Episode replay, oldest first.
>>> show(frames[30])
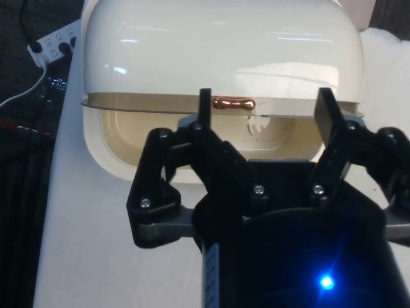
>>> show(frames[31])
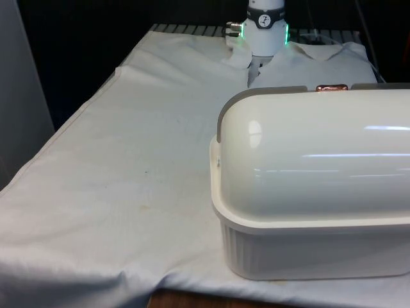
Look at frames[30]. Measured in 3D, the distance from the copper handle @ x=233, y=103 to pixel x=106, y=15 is 15 centimeters.
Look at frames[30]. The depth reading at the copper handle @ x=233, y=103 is 39 centimeters.
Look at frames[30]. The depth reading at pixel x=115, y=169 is 52 centimeters.
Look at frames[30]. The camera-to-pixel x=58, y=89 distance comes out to 141 centimeters.
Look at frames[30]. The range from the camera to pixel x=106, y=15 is 39 centimeters.
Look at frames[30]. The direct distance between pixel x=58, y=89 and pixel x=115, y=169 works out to 102 centimeters.
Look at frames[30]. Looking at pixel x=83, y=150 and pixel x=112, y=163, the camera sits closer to pixel x=112, y=163.
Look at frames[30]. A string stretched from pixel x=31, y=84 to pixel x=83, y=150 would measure 88 centimeters.
